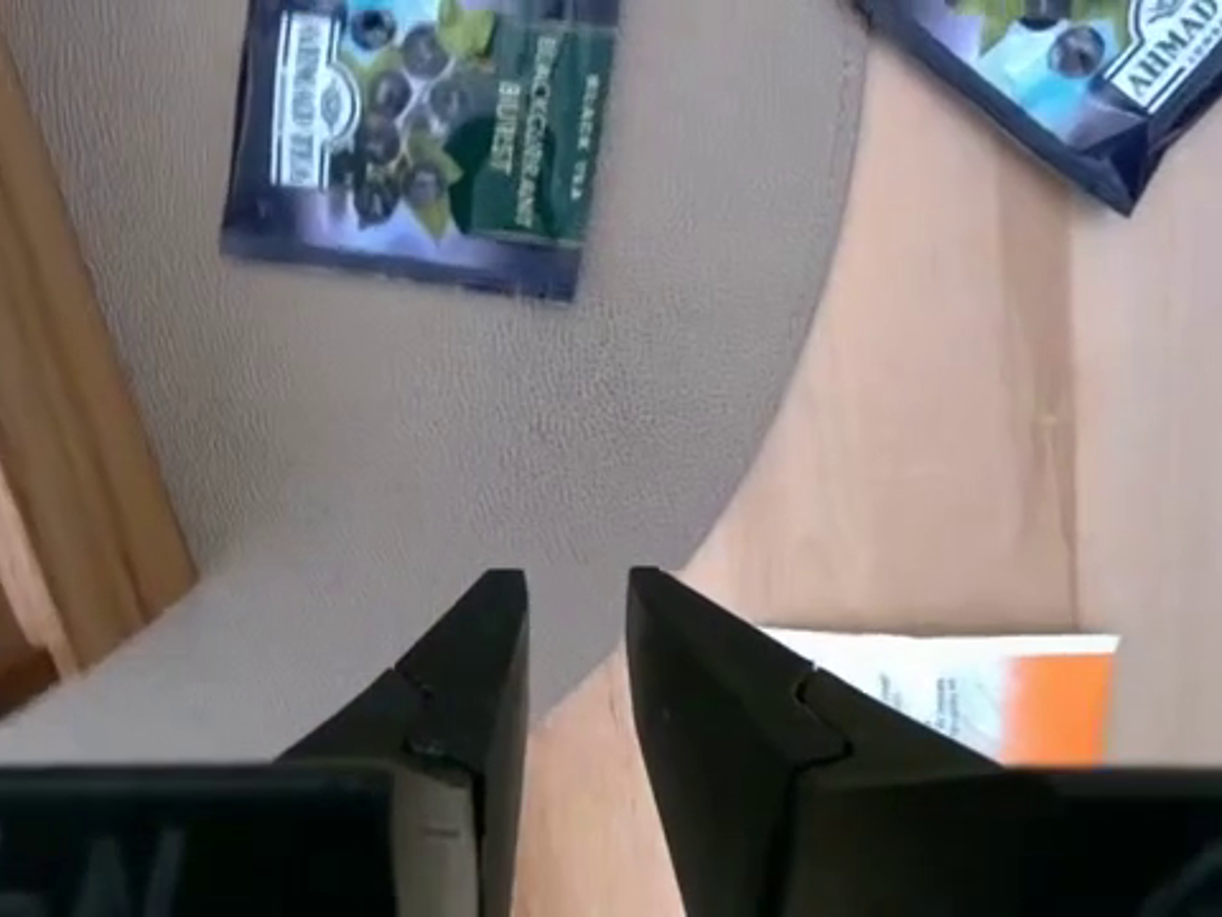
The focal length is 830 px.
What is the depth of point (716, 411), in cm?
17.5
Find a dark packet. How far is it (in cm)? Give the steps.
Position in the image: (421, 103)
Opposite edges: (238, 110), (597, 152)
Span in pixels = sqrt((597 - 238)**2 + (152 - 110)**2) = 361 px
True span ~ 7.3 cm
Depth = focal length * true span / span in pixels = 830 * 7.3 / 361 = 16.8 cm
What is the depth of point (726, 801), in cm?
7.1
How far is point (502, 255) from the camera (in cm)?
16.9
